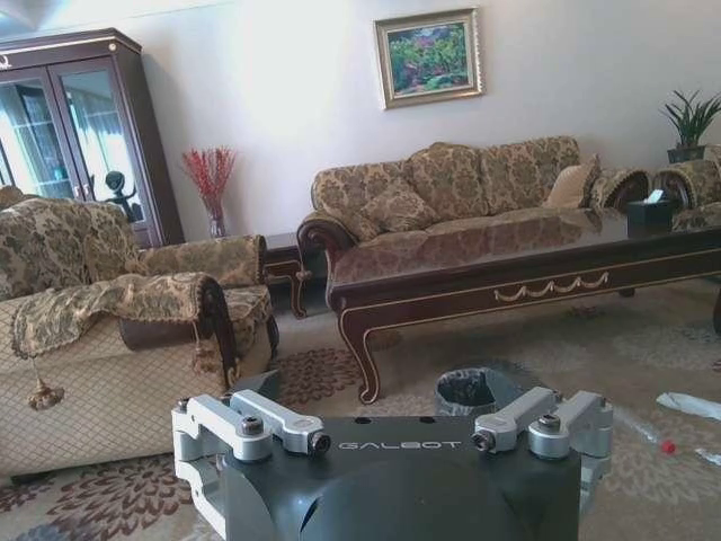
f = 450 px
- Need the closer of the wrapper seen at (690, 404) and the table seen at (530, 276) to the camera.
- From the camera's viewpoint, the closer of the wrapper seen at (690, 404) and the table seen at (530, 276) is the wrapper.
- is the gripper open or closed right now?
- Open, fingers spread apart
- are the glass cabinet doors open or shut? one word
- Shut
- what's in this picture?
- A living room with ornate patterned sofas, a dark wood coffee table, a glass-door cabinet and a framed painting, with some litter on the carpet and a robot gripper in the foreground.
